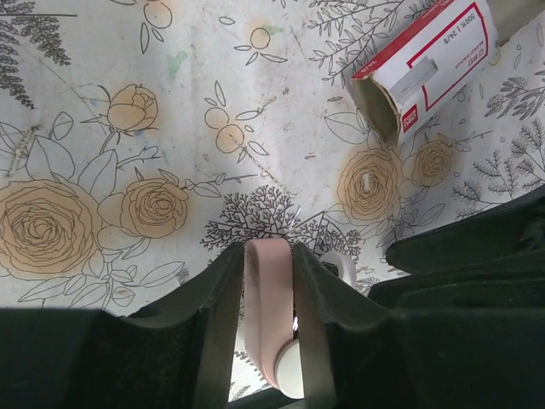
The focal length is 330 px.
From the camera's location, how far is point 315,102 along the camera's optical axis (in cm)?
14.9

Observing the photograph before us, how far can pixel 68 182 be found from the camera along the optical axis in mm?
124

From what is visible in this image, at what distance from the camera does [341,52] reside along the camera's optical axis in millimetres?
147

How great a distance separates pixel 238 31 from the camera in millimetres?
130

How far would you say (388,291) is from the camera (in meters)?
0.13

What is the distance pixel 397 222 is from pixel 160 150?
0.13m

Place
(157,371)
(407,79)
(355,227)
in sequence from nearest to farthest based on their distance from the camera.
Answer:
1. (157,371)
2. (407,79)
3. (355,227)

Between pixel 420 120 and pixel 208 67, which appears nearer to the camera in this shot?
pixel 208 67

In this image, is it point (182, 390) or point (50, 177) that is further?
point (50, 177)

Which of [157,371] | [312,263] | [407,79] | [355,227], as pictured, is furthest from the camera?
[355,227]

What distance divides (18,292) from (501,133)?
0.840 ft

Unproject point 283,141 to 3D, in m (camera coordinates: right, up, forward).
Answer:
(0.004, 0.030, 0.149)

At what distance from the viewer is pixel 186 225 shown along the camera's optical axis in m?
0.14

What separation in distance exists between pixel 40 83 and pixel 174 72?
0.04 m

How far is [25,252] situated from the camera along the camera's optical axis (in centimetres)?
12.5

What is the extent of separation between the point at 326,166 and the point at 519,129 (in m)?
0.13

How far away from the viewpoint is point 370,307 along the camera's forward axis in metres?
0.08

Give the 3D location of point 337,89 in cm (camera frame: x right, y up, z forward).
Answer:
(2.9, 5.5, 15.1)

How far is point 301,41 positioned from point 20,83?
105 mm

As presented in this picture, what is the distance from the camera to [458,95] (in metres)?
0.17

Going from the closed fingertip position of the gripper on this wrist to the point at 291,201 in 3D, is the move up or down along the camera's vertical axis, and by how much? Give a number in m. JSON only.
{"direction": "up", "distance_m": 0.022}

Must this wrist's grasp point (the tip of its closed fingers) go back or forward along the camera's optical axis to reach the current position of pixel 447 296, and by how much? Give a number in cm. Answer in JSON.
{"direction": "back", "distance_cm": 2.9}

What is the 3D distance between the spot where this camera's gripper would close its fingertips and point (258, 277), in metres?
0.01

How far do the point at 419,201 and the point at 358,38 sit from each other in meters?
0.09

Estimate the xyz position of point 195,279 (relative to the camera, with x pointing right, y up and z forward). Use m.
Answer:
(-0.024, -0.022, 0.101)

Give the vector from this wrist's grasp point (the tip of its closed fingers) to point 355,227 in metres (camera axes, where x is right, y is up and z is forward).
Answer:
(0.047, 0.008, 0.027)

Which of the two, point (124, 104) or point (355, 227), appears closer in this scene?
point (124, 104)
